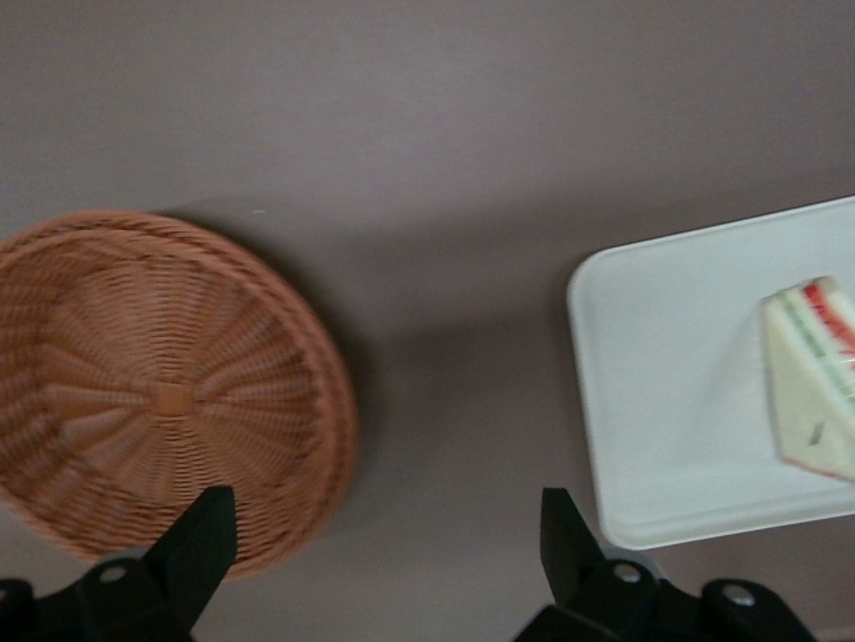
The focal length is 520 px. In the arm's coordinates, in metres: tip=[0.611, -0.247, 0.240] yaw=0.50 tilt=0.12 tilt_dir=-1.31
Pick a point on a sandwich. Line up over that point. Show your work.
Sandwich: at (815, 376)
Spot straight below the gripper: (422, 309)
Offset right in the picture ≈ 0.292 m
Offset up in the picture ≈ -0.047 m
Picture right, in the arm's axes = (cos(yaw), sin(yaw)) = (cos(0.50), sin(0.50)) = (0.878, 0.479)
Picture up, in the arm's axes = (-sin(yaw), cos(yaw)) = (-0.479, 0.878)
Move = offset right × picture right + offset up × picture up = 0.292 × (0.878, 0.479) + (-0.047) × (-0.479, 0.878) = (0.279, 0.099) m
New position = tip + move = (0.611, -0.247) + (0.279, 0.099) = (0.890, -0.148) m
Length of the move = √(0.279² + 0.099²) = 0.296 m
Lined up before the move (within 0.02 m)? 0.296 ≥ 0.02, so no
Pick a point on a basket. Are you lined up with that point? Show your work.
Basket: at (160, 387)
Spot straight below the gripper: (422, 309)
Offset right in the picture ≈ -0.204 m
Offset up in the picture ≈ -0.059 m
Picture right, in the arm's axes = (cos(yaw), sin(yaw)) = (cos(0.50), sin(0.50)) = (0.878, 0.479)
Picture up, in the arm's axes = (-sin(yaw), cos(yaw)) = (-0.479, 0.878)
Move = offset right × picture right + offset up × picture up = -0.204 × (0.878, 0.479) + (-0.059) × (-0.479, 0.878) = (-0.151, -0.150) m
New position = tip + move = (0.611, -0.247) + (-0.151, -0.150) = (0.460, -0.397) m
Length of the move = √((-0.151)² + (-0.150)²) = 0.213 m
Lined up (within 0.02 m)? 0.213 ≥ 0.02, so no
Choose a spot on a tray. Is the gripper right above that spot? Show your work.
Tray: at (668, 401)
Spot straight below the gripper: (422, 309)
Offset right in the picture ≈ 0.195 m
Offset up in the picture ≈ -0.076 m
Picture right, in the arm's axes = (cos(yaw), sin(yaw)) = (cos(0.50), sin(0.50)) = (0.878, 0.479)
Picture up, in the arm's axes = (-sin(yaw), cos(yaw)) = (-0.479, 0.878)
Move = offset right × picture right + offset up × picture up = 0.195 × (0.878, 0.479) + (-0.076) × (-0.479, 0.878) = (0.208, 0.027) m
New position = tip + move = (0.611, -0.247) + (0.208, 0.027) = (0.819, -0.220) m
Length of the move = √(0.208² + 0.027²) = 0.210 m
Lined up (within 0.02 m)? 0.210 ≥ 0.02, so no
